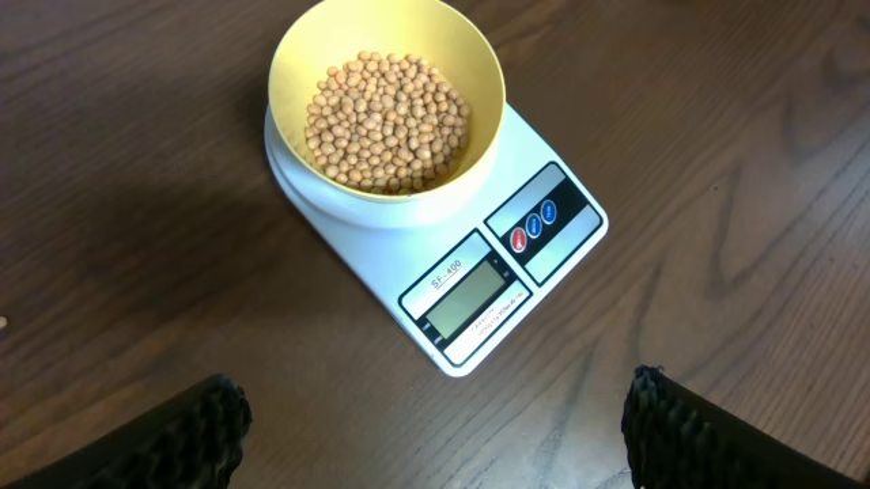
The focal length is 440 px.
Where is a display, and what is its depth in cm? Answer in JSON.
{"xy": [466, 298], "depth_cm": 26.8}
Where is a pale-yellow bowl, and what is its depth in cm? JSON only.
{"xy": [418, 27], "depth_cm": 25.4}
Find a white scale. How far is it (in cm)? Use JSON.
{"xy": [460, 270], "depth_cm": 26.9}
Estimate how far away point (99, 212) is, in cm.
26.8
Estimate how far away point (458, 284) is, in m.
0.27
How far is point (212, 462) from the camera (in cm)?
8.4
